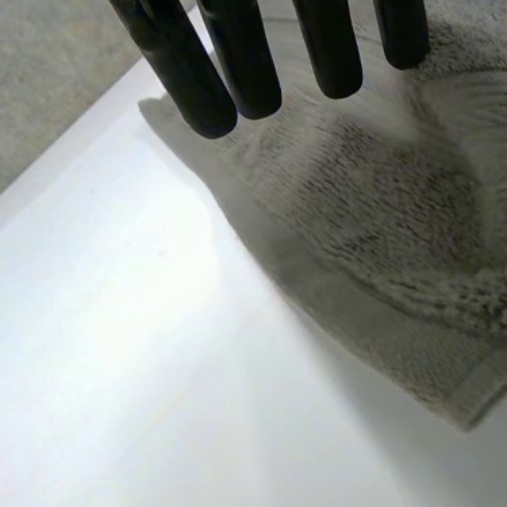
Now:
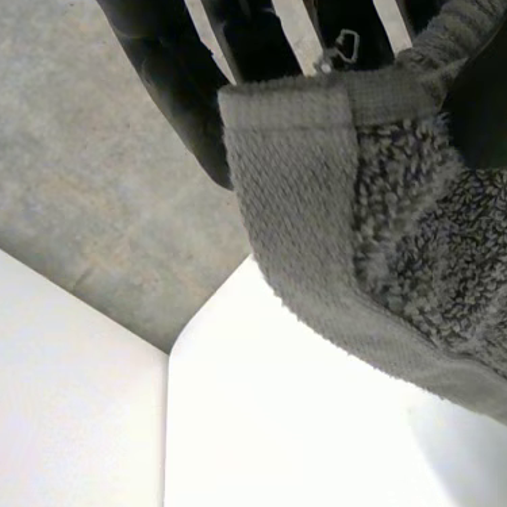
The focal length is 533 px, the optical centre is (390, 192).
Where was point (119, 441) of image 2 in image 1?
out of view
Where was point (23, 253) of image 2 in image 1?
out of view
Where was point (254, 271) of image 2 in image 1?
[53, 156]
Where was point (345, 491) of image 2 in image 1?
[77, 347]
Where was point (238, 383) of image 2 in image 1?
[3, 265]
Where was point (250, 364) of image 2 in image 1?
[20, 244]
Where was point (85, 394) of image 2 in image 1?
out of view
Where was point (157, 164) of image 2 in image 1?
out of view
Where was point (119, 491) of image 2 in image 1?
out of view
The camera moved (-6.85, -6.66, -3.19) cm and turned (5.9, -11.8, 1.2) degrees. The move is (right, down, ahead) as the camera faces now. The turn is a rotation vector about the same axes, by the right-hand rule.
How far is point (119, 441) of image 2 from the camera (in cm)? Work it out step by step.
Same point in image 1: out of view, so can't triangulate
Estimated depth ≈ 47.9 cm
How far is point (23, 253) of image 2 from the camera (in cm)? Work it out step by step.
Same point in image 1: out of view, so can't triangulate
Estimated depth ≈ 61.3 cm
